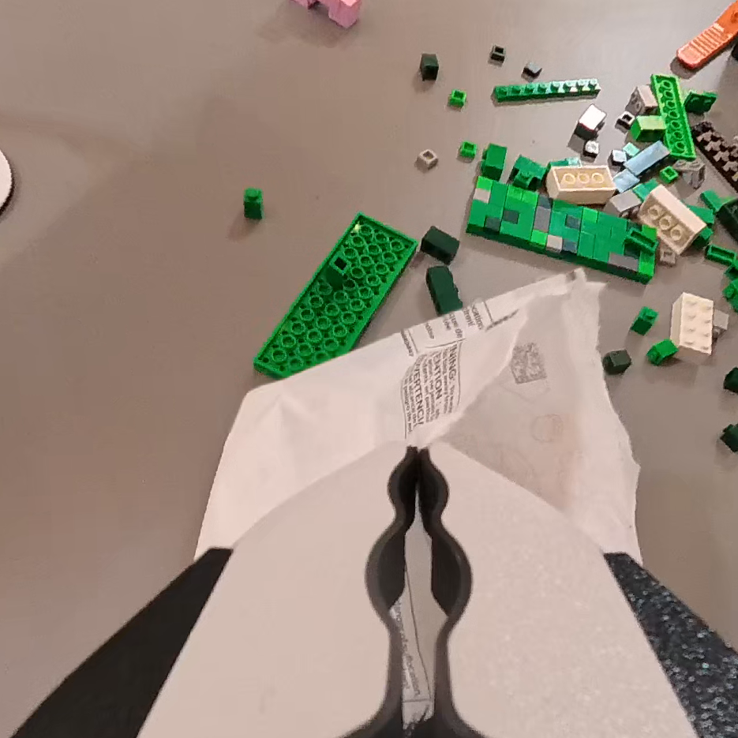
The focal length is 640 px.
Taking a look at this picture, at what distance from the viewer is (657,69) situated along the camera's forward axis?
16.43 inches

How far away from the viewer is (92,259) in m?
0.30

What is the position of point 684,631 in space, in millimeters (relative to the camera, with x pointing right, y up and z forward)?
(41, -34, 74)

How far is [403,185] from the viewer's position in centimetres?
34.5

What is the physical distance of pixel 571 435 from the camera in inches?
6.25

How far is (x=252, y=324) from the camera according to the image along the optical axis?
11.49 inches

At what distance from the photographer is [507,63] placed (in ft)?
1.32

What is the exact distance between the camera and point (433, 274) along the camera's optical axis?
306 mm

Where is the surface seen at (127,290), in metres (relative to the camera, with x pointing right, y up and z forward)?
(-0.102, 0.029, 0.294)

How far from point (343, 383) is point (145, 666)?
14.8 cm

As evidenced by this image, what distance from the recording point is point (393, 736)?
6.6 cm

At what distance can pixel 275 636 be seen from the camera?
0.08m

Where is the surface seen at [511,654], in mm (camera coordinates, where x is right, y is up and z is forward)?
(18, -35, 72)
